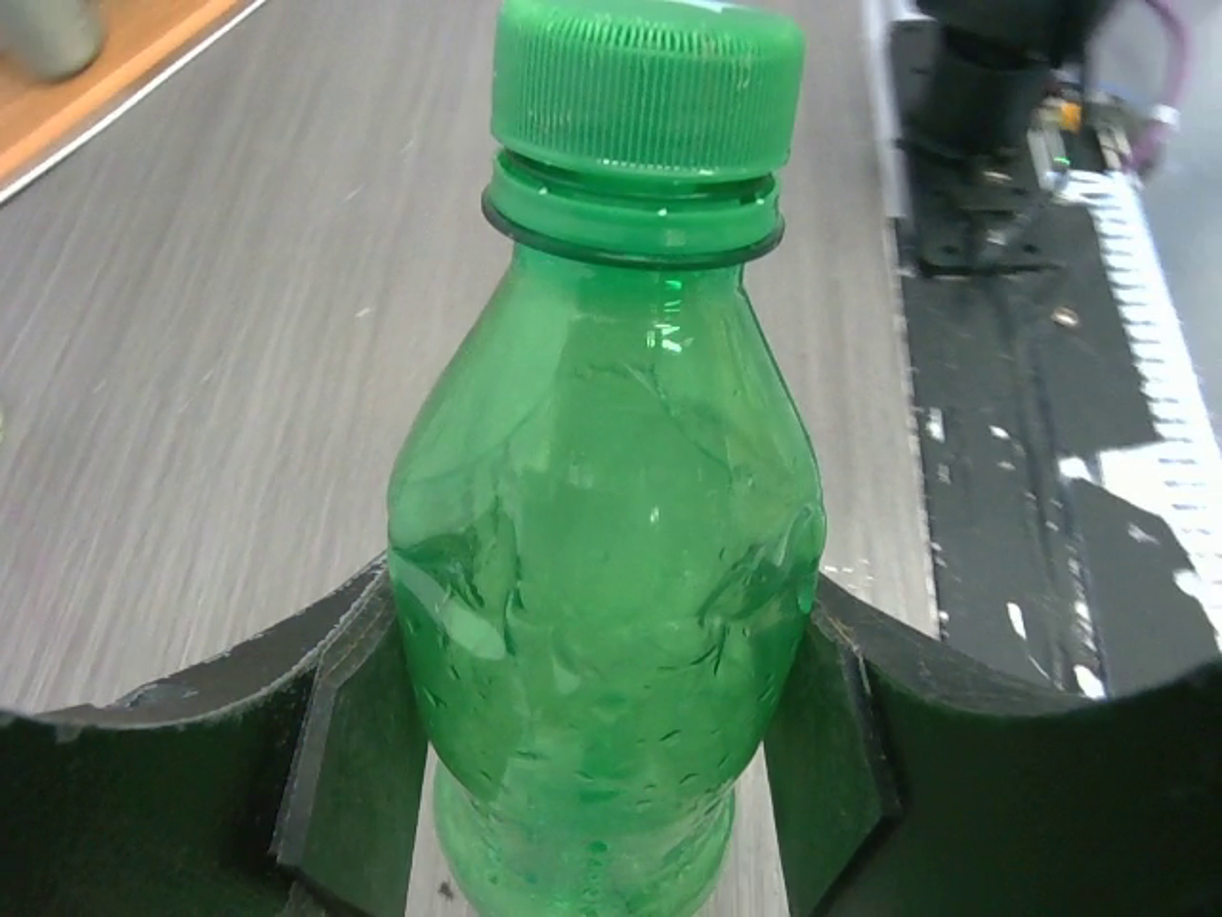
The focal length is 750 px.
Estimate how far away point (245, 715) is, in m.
0.07
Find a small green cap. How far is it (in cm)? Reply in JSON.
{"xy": [621, 86], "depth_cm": 6.3}
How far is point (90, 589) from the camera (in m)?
0.36
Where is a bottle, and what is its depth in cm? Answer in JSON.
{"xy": [608, 497], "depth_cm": 8.4}
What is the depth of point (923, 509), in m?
0.33
